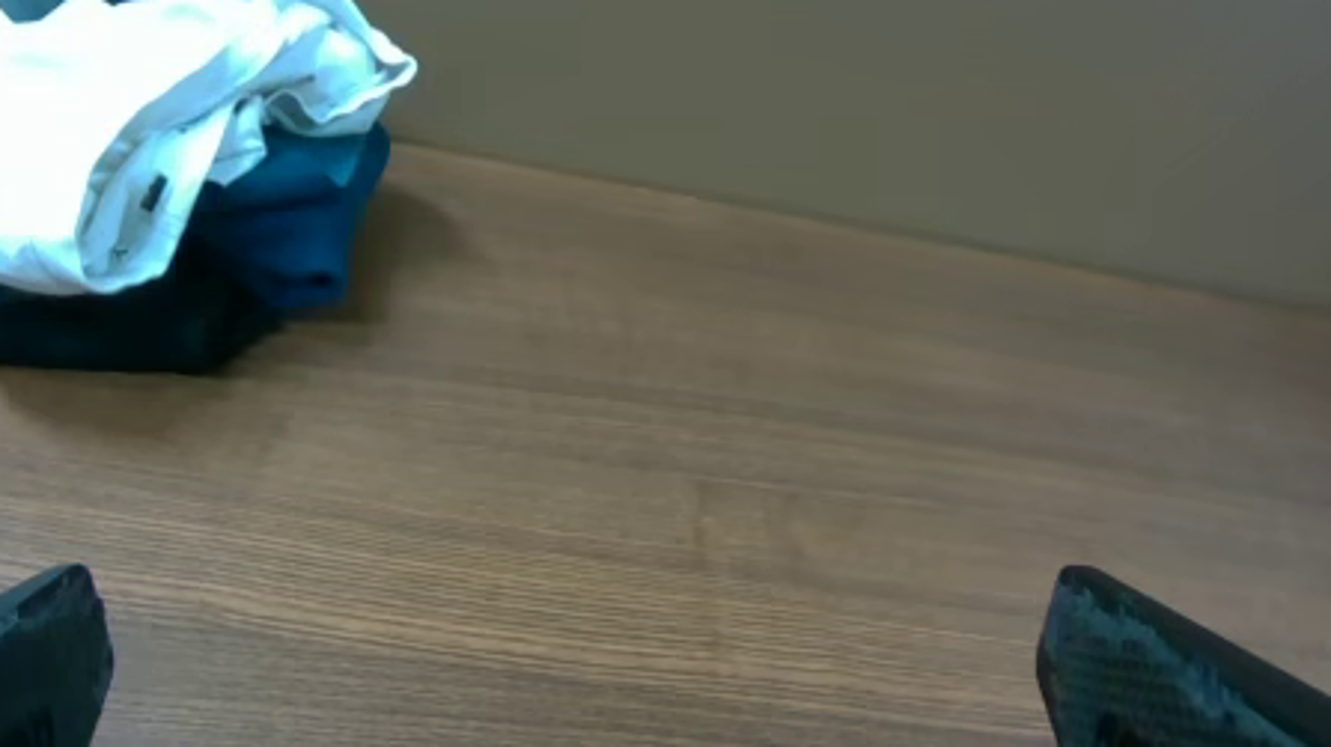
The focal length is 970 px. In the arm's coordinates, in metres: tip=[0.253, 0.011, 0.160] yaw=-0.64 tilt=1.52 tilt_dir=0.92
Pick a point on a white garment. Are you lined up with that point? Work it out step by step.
White garment: pixel (93, 105)
Going straight down, the gripper lands: below the image
Gap right in the image ≈ -0.157 m
Gap up in the image ≈ 0.248 m
Image right, in the arm's axes = (cos(yaw), sin(yaw)) = (cos(-0.64), sin(-0.64)) = (0.802, -0.597)
Image up, in the arm's axes = (-sin(yaw), cos(yaw)) = (0.597, 0.802)
Move = gap right × image right + gap up × image up = -0.157 × (0.802, -0.597) + 0.248 × (0.597, 0.802) = (0.022, 0.293) m
Target = tip + move = (0.253, 0.011) + (0.022, 0.293) = (0.275, 0.304) m
Distance to move = √(0.022² + 0.293²) = 0.294 m
Lined up (within 0.02 m)? 0.294 ≥ 0.02, so no
